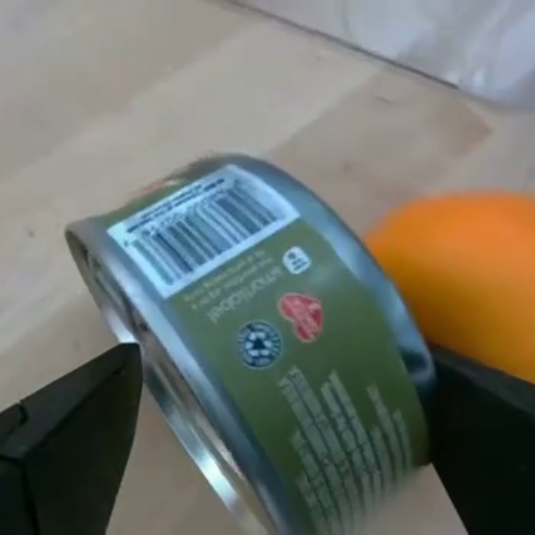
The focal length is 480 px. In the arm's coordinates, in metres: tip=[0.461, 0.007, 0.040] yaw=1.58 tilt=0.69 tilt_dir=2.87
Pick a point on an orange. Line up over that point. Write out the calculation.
Orange: pixel (517, 297)
Where the gripper would land: (268, 356)
Offset right in the image ≈ 0.052 m
Offset up in the image ≈ 0.012 m
Image right, in the arm's axes = (cos(yaw), sin(yaw)) = (cos(1.58), sin(1.58)) = (-0.009, 1.000)
Image up, in the arm's axes = (-sin(yaw), cos(yaw)) = (-1.000, -0.009)
Move = offset right · image right + offset up · image up = 0.052 · (-0.009, 1.000) + 0.012 · (-1.000, -0.009) = (-0.012, 0.052) m
Goal = tip + move = (0.461, 0.007) + (-0.012, 0.052) = (0.449, 0.059) m
Length of the move = √((-0.012)² + 0.052²) = 0.053 m
Lined up before the move (within 0.02 m)? 0.053 ≥ 0.02, so no
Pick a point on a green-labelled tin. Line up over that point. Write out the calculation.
Green-labelled tin: pixel (250, 335)
Where the gripper would land: (268, 356)
Offset right in the image ≈ -0.014 m
Offset up in the image ≈ -0.002 m
Image right, in the arm's axes = (cos(yaw), sin(yaw)) = (cos(1.58), sin(1.58)) = (-0.009, 1.000)
Image up, in the arm's axes = (-sin(yaw), cos(yaw)) = (-1.000, -0.009)
Move = offset right · image right + offset up · image up = -0.014 · (-0.009, 1.000) + (-0.002) · (-1.000, -0.009) = (0.002, -0.014) m
Goal = tip + move = (0.461, 0.007) + (0.002, -0.014) = (0.463, -0.007) m
Length of the move = √(0.002² + (-0.014)²) = 0.014 m
Lined up before the move (within 0.02 m)? 0.014 < 0.02, so yes
